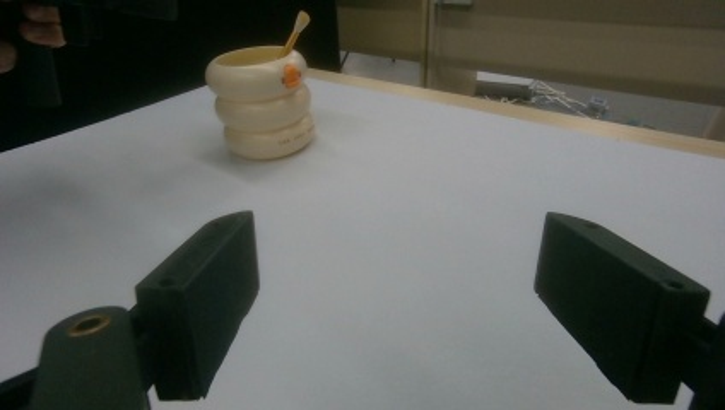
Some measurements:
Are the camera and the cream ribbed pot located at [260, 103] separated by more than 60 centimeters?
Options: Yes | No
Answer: No
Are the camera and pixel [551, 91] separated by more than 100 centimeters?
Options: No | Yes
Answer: Yes
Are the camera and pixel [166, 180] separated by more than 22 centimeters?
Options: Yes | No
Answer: Yes
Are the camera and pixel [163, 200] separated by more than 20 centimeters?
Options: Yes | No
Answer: Yes
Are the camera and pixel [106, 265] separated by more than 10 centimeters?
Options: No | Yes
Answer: Yes
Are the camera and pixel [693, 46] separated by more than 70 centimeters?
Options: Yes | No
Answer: Yes
